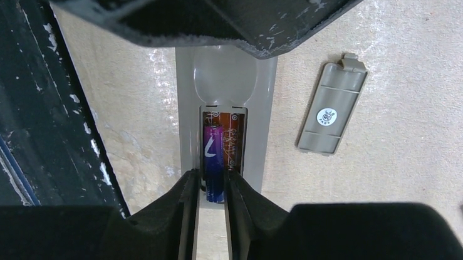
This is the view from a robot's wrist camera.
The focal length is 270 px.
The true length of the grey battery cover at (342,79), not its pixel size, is 2.4 inches.
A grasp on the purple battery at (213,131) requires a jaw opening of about 0.4 inches.
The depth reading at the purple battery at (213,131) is 5.5 inches.
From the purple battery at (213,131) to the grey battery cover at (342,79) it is 2.9 inches.
